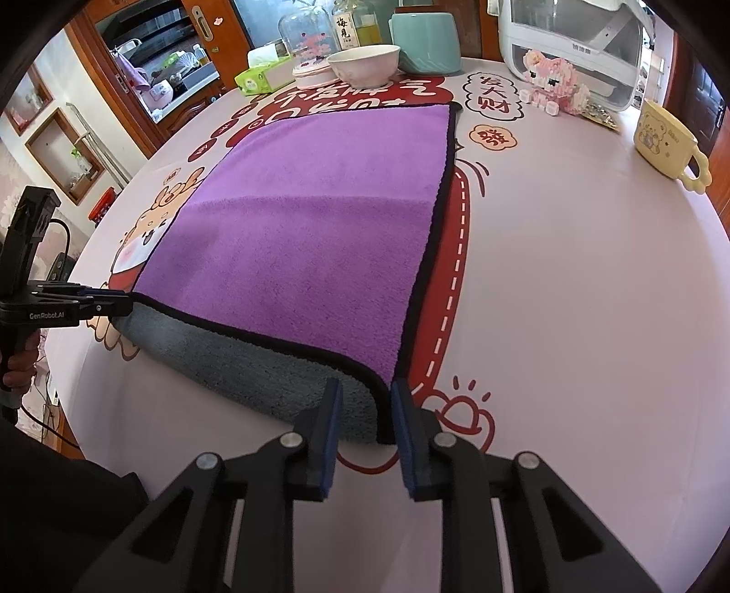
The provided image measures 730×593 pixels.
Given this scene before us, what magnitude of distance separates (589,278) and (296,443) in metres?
0.195

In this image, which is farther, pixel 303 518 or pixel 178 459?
pixel 178 459

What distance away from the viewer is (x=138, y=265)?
25.1 centimetres

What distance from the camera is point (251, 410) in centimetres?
15.2

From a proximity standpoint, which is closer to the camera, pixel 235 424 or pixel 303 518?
pixel 303 518

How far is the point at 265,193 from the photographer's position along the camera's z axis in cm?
23.2

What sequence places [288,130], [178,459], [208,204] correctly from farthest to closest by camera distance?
1. [288,130]
2. [208,204]
3. [178,459]

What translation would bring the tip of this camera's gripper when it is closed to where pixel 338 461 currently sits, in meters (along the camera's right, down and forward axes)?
(-0.015, 0.041, 0.002)

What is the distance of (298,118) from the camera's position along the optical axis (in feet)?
0.987

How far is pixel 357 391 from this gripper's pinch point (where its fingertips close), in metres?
0.006

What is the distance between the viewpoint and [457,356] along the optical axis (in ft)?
0.468

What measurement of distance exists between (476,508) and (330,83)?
556 millimetres

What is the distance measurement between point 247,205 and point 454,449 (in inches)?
9.96

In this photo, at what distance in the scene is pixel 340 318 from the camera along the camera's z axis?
162 mm

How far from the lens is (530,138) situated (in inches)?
8.45

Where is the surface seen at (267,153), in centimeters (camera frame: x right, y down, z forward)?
(-11.4, -18.7, 27.0)

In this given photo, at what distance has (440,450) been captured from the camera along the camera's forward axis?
0.235 feet

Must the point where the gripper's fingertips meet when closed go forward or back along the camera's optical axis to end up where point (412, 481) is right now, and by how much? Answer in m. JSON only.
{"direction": "back", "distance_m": 0.063}

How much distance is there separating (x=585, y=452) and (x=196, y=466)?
17.6cm

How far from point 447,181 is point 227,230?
0.631 ft

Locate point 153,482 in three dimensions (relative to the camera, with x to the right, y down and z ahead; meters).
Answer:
(-0.165, 0.131, 0.138)

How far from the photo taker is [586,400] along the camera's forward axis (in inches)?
4.51

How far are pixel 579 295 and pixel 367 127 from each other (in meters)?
0.258

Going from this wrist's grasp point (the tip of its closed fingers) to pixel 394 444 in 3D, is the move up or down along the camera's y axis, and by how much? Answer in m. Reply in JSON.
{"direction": "down", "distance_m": 0.026}

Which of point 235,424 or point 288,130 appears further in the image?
point 288,130

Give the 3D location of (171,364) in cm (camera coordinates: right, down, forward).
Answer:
(-14.5, 3.8, 16.9)

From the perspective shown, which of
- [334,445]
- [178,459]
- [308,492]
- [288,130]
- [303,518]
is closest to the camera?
[308,492]
